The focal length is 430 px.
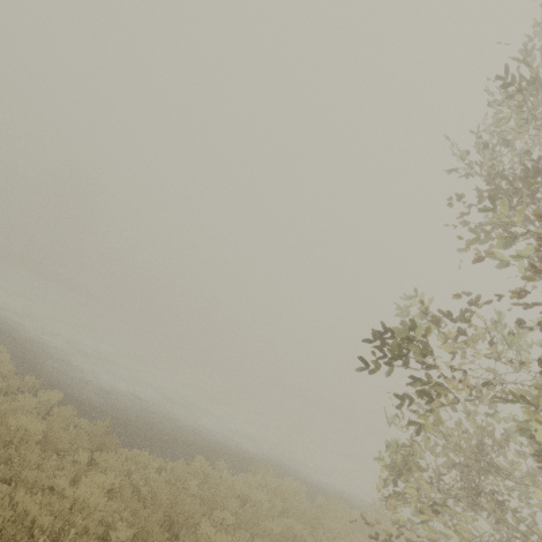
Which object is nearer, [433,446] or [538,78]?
[538,78]

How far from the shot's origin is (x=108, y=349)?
24522 mm

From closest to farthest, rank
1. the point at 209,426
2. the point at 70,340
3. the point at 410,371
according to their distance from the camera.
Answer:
the point at 209,426
the point at 70,340
the point at 410,371

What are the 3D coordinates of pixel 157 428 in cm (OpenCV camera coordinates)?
(-376, 513, 1359)

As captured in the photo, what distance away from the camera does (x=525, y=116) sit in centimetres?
653

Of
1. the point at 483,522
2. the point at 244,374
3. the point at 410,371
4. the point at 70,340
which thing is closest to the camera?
the point at 70,340

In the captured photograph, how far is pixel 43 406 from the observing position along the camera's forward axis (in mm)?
9624

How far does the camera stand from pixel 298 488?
44.0ft

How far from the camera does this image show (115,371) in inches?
754

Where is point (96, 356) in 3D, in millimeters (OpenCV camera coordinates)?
(-8711, 4281, 20414)

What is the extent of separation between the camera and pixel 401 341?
15.3ft

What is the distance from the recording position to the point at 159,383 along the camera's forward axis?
71.9 ft

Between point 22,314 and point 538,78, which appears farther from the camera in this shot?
point 22,314

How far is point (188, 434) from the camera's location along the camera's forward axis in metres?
14.6

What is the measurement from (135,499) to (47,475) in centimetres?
155

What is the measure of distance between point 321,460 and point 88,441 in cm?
1712

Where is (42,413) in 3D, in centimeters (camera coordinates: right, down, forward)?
(-548, 342, 968)

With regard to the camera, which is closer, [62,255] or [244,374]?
[244,374]
